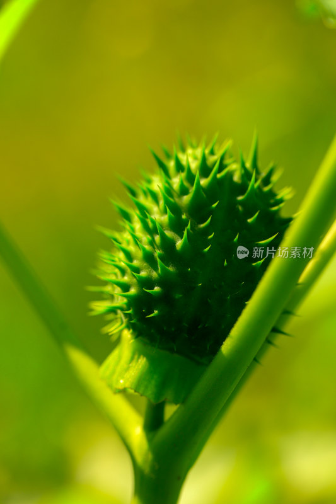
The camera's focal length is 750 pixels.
spatial distance the green sepal at <149, 371> to the thorn at <196, 198> ... 1in
the thorn at <196, 198> distance to camera ... 5in
distance camera to the green sepal at <149, 371> ... 5in
lens-to-spiky green seed pod at <185, 265> distance ... 5in
range to the point at <181, 432> ... 4in
estimated depth of the point at <268, 209> ... 5in
